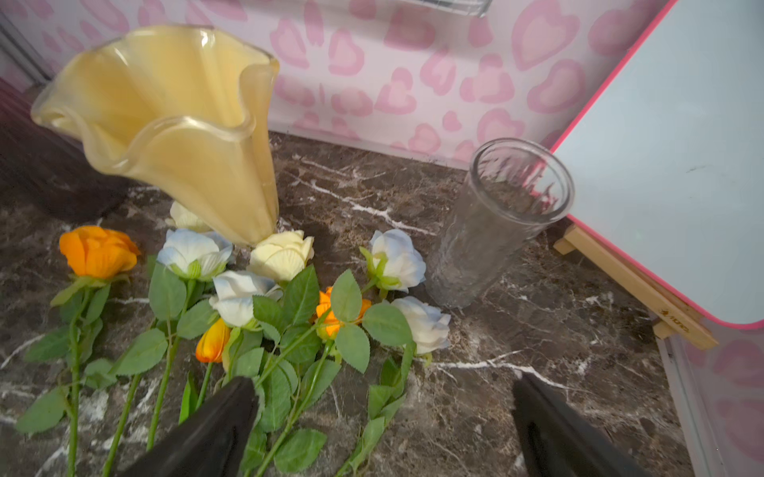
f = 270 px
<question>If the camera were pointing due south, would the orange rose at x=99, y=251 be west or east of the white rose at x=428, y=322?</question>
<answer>east</answer>
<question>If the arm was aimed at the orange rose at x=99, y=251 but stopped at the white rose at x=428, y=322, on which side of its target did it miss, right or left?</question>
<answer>right</answer>
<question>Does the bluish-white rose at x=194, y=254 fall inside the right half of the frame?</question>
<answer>no</answer>
